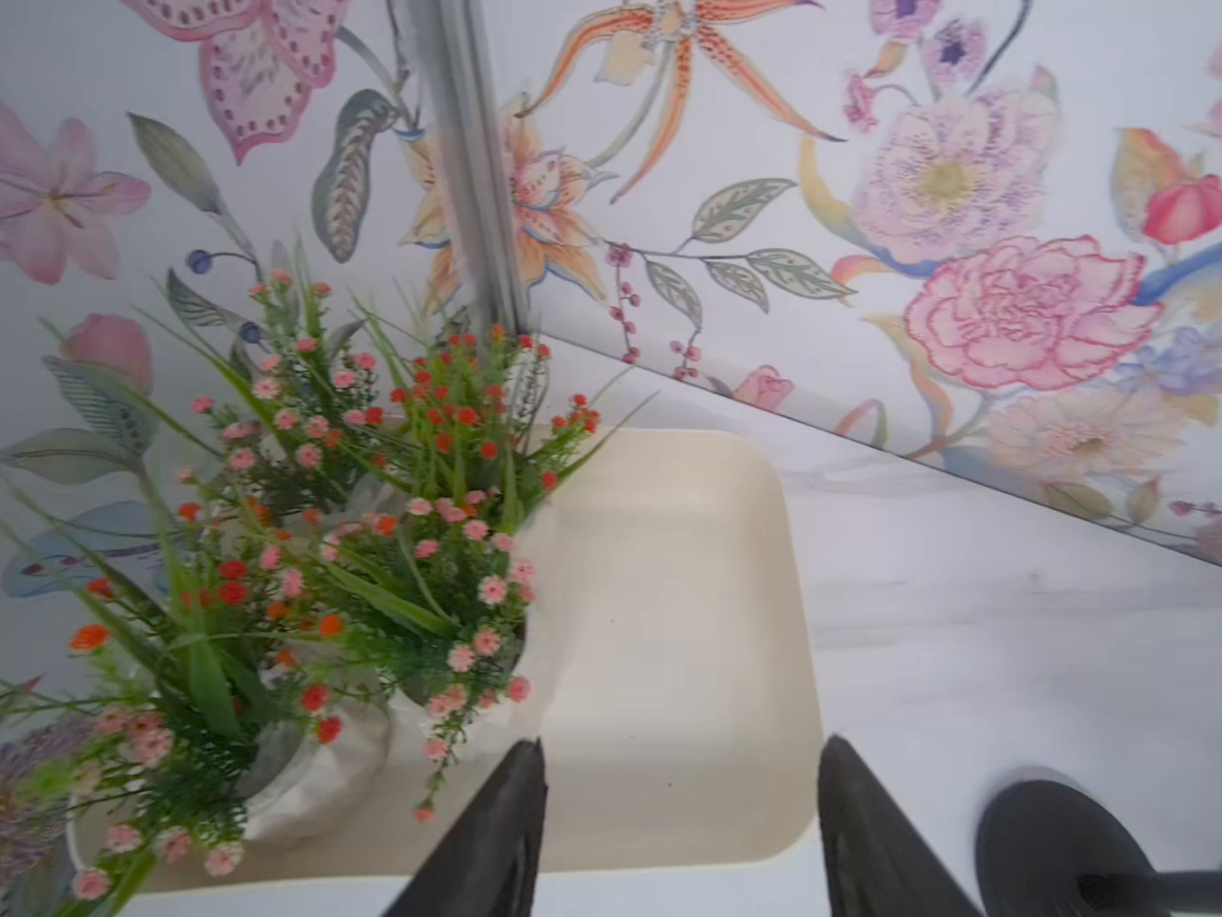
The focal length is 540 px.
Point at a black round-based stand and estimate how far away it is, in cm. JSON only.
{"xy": [1050, 835], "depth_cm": 33.4}
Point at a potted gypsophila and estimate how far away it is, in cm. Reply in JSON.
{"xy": [204, 720], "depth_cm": 21.9}
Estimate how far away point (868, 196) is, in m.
0.375
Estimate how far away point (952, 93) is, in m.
0.318
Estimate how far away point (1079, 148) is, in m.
0.318
